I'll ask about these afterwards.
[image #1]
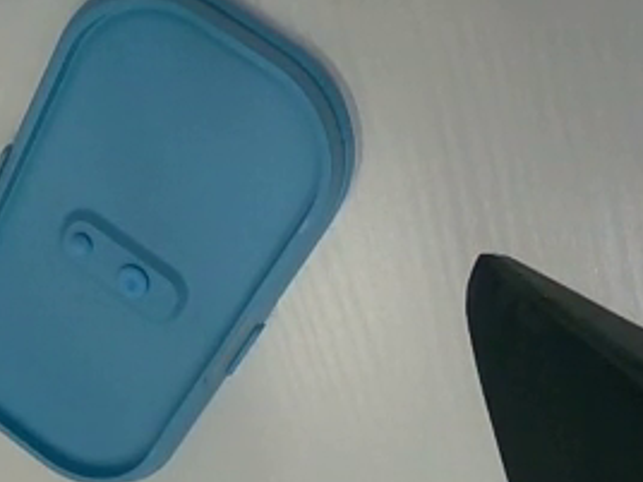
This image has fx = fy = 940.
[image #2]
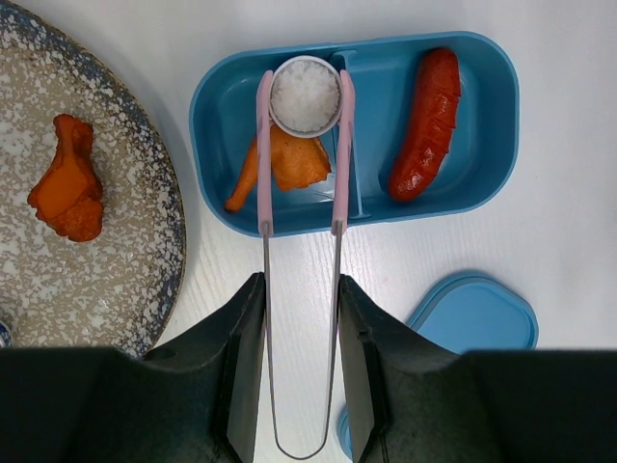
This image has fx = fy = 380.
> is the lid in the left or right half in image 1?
Left.
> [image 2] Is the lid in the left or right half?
Right.
